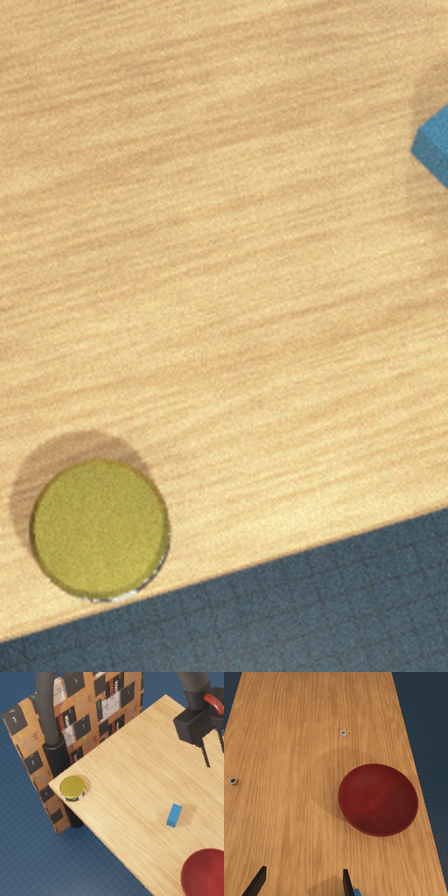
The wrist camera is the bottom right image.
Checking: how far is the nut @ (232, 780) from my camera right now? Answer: 0.534 m.
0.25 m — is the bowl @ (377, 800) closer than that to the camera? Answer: no
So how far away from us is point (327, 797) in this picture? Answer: Around 0.520 m.
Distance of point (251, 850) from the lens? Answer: 0.454 m.
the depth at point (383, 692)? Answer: Maybe 0.709 m.
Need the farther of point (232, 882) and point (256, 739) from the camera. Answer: That's point (256, 739).
